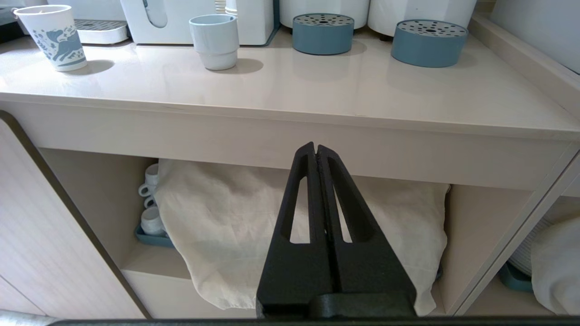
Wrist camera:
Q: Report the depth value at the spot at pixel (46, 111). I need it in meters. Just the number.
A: 0.474
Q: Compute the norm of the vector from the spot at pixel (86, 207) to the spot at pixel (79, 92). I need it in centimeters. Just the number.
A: 32.2
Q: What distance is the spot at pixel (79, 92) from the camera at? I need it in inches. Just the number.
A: 17.9
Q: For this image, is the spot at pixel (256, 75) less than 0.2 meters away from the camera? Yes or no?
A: no
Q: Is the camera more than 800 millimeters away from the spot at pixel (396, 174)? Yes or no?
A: no
